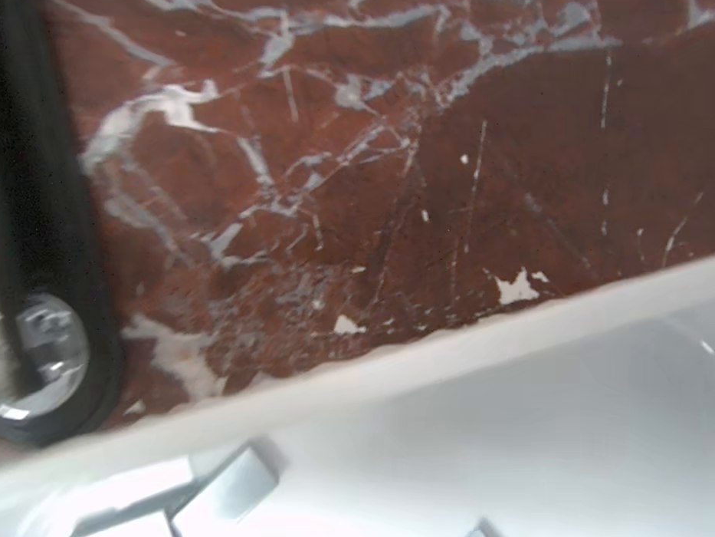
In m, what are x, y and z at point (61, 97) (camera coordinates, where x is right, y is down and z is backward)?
(-0.079, -0.042, -0.133)

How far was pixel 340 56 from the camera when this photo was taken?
0.145 meters

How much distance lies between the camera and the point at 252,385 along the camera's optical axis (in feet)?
0.463

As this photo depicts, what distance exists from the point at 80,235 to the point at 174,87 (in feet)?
0.146

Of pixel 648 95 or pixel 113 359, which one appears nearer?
pixel 113 359

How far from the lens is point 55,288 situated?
124 millimetres

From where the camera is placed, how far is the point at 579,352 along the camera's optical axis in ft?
0.502

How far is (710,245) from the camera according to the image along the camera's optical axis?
16.3 centimetres

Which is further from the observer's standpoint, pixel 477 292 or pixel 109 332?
pixel 477 292

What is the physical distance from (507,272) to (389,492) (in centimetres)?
6.7

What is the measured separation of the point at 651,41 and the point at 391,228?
92mm

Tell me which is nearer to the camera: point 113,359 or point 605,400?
point 113,359

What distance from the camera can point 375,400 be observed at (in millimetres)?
144

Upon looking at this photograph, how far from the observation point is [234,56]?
0.459 ft

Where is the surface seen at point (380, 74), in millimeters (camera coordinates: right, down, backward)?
(6, -50, -146)

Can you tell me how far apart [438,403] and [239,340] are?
0.189 ft

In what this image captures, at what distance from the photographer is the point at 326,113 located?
0.144m

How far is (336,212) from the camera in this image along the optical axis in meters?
0.145

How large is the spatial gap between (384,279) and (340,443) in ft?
0.144

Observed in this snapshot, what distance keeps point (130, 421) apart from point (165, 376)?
0.015 m

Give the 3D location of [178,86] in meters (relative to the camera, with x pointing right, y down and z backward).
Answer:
(-0.049, -0.046, -0.138)
